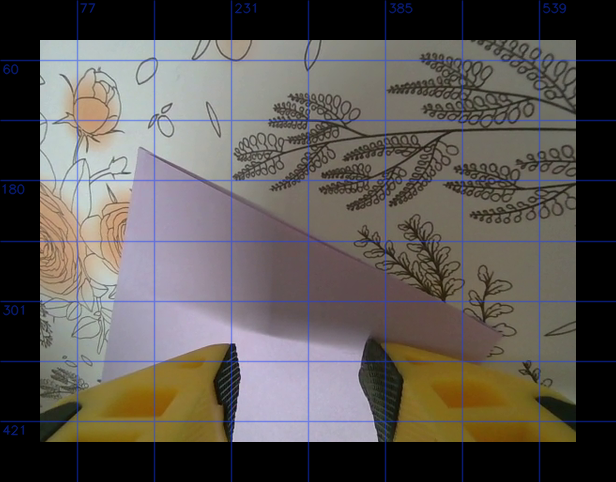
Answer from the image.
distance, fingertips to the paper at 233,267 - 30 mm
